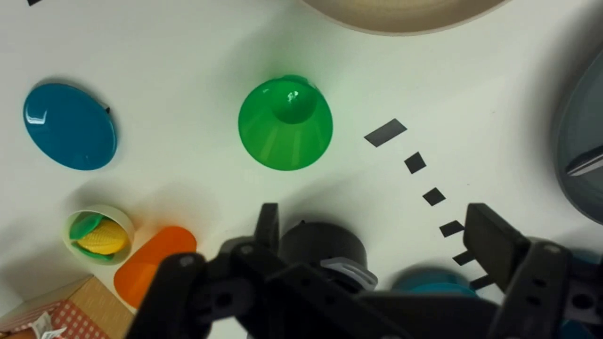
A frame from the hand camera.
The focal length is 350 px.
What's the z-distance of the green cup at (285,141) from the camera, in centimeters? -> 31.4 centimeters.
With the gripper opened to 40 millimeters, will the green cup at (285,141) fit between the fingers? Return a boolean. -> False
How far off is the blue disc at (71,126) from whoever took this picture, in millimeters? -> 364 millimeters.
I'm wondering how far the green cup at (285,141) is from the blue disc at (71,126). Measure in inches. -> 9.2 inches.
